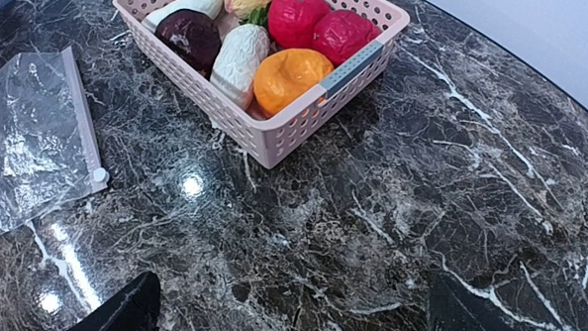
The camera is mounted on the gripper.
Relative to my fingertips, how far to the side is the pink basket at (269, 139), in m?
It comes to 0.019 metres left.
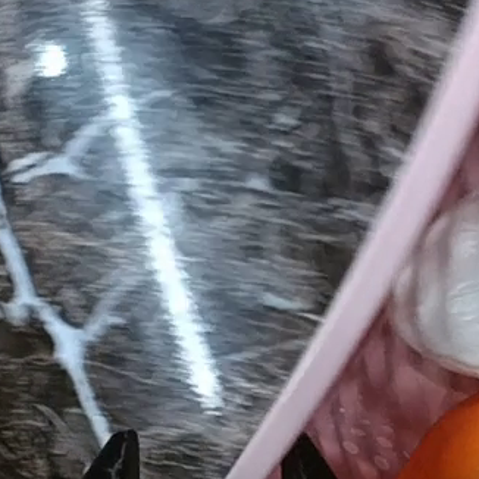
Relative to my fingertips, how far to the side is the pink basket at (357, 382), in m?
It comes to 0.046 metres right.
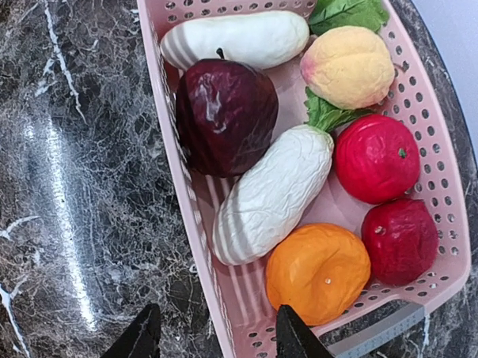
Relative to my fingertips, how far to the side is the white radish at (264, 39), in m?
It comes to 0.036 metres right.
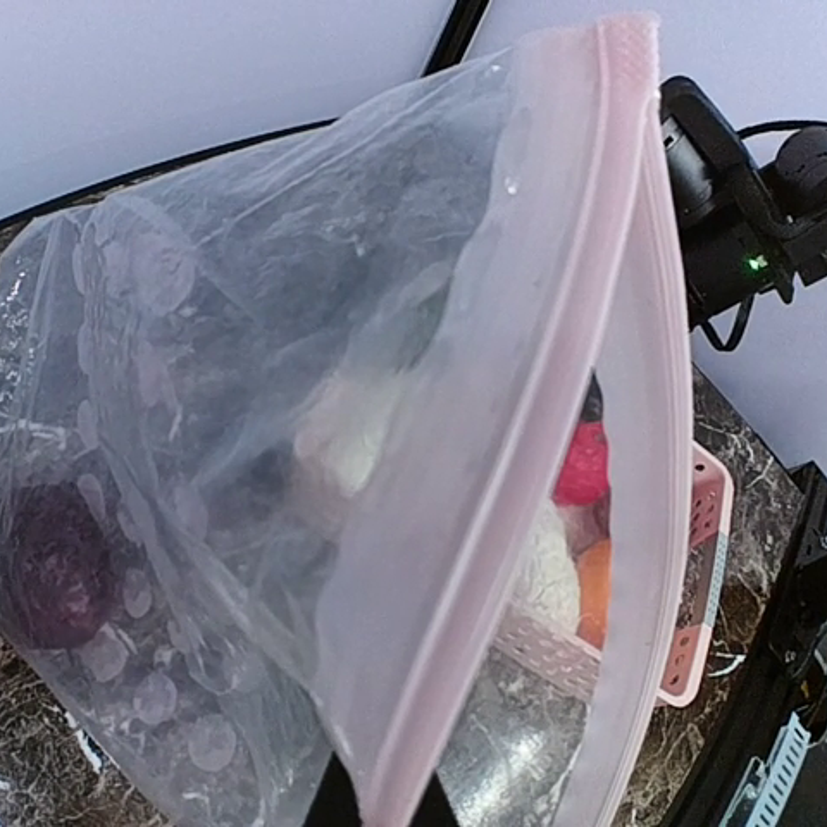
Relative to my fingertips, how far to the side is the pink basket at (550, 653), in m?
It comes to 0.110 metres right.
